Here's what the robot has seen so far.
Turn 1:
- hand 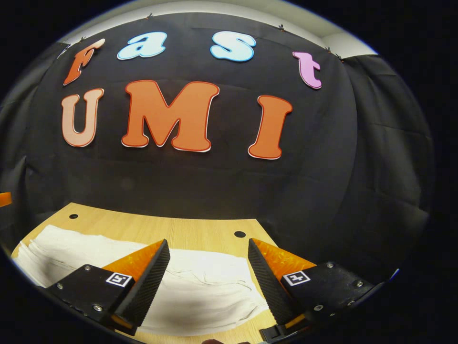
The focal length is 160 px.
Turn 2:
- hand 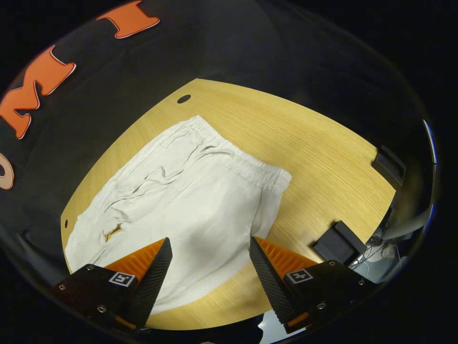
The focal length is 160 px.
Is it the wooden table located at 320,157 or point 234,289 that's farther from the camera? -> the wooden table located at 320,157
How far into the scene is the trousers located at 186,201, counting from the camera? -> 240 mm
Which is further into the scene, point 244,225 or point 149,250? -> point 244,225
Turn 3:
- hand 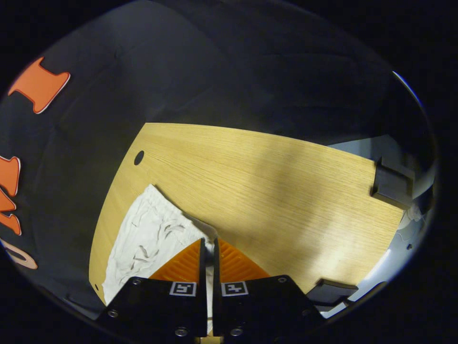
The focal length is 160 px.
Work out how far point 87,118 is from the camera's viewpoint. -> 307 mm
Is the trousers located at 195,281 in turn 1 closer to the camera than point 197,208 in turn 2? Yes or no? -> no
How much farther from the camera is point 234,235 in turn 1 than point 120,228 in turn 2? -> 370 mm
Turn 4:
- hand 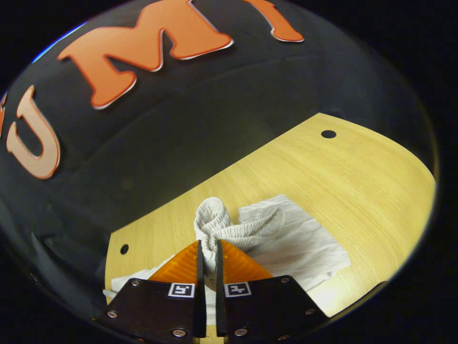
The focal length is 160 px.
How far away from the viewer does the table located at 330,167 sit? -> 380 mm
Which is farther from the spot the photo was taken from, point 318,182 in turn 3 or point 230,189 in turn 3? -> point 230,189 in turn 3
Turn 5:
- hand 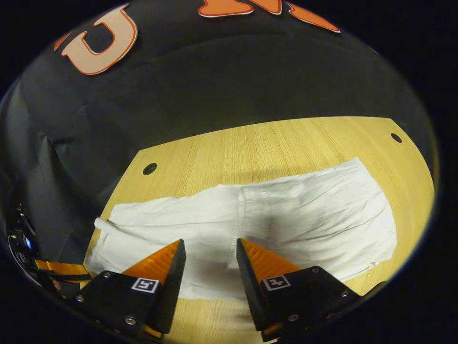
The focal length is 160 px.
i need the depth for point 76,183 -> 400 mm
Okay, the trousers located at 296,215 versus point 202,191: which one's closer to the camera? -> the trousers located at 296,215
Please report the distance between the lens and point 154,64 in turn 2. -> 373 mm
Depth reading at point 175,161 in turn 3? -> 328 mm
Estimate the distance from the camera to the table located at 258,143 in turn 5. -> 423 mm
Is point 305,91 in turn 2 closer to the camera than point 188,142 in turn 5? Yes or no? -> no
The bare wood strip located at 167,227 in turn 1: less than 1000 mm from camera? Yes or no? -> yes
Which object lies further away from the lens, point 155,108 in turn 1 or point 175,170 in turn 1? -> point 175,170 in turn 1
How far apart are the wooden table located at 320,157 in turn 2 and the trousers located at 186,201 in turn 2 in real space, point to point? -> 239 mm
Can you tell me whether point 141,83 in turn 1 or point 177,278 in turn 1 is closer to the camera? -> point 177,278 in turn 1
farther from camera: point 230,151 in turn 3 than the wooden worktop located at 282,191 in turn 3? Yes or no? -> yes
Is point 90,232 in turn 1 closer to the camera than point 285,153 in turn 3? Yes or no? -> no
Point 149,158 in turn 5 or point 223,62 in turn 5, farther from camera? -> point 149,158 in turn 5
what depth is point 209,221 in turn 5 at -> 261 mm
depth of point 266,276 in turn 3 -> 76 mm
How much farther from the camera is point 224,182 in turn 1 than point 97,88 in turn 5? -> 397 mm
